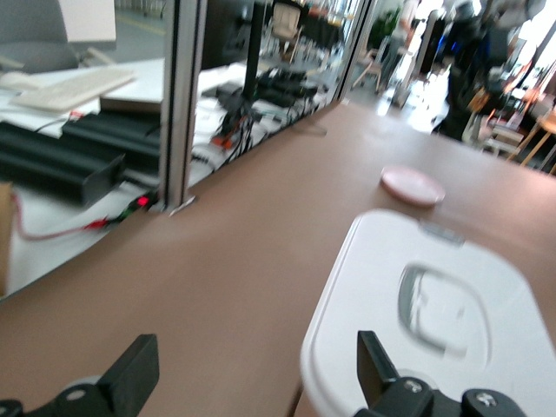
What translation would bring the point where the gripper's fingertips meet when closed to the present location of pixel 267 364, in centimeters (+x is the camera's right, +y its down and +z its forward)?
(-0.7, 13.0, 26.0)

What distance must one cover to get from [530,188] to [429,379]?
49.75 inches

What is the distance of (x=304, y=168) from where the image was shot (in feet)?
2.997

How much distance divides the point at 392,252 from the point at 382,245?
1.5 cm

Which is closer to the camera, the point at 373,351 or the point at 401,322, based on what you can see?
the point at 373,351

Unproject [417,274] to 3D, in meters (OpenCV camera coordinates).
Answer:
(0.162, 0.073, 0.398)

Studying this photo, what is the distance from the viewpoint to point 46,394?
335mm

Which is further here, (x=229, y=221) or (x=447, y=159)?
(x=447, y=159)

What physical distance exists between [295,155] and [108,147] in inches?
19.69

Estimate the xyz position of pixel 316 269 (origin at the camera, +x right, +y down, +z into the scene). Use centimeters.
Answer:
(6.2, 10.0, 58.6)

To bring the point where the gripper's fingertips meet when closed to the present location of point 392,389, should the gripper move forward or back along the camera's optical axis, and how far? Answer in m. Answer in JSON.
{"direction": "back", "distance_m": 0.060}

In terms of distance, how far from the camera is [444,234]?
0.485 meters

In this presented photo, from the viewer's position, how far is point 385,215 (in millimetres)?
493

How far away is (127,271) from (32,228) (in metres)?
0.166

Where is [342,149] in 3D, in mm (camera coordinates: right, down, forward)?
(203, -205, 1104)

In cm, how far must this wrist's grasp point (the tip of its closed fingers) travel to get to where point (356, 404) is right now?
13.0

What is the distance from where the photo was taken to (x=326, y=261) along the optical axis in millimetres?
608

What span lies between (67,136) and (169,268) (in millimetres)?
376

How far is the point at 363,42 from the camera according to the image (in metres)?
1.441

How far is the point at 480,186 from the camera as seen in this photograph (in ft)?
3.700

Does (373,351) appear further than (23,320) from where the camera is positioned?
No

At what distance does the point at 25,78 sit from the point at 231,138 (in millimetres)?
628

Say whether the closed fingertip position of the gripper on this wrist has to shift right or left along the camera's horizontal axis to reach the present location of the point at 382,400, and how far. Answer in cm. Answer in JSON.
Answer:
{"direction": "right", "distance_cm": 4.0}

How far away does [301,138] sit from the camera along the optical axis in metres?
1.100

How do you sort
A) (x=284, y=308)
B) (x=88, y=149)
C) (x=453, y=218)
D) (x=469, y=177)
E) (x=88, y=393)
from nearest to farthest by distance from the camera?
(x=88, y=393) < (x=284, y=308) < (x=88, y=149) < (x=453, y=218) < (x=469, y=177)

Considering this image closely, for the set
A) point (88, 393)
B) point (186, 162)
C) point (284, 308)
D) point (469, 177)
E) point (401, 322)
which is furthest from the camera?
point (469, 177)

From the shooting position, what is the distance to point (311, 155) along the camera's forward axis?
100.7 cm
